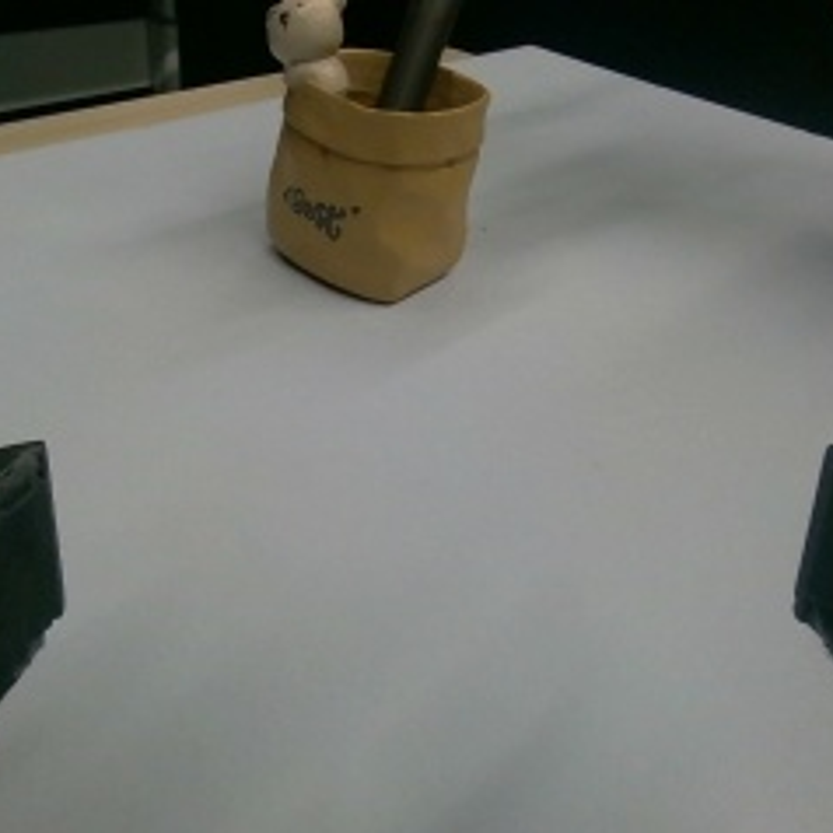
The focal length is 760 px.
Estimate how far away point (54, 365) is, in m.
0.26
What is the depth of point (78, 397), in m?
0.24
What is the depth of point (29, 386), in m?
0.25
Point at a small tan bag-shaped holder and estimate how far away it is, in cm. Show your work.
Position in the image: (372, 166)
Opposite edges: (277, 156), (466, 194)
Size in pixels = √((466 − 277)² + (194 − 156)²) = 193 px
Real size ≈ 7.5 cm
Distance = focal length × real size / size in pixels = 760 × 7.5 / 193 = 29.5 cm
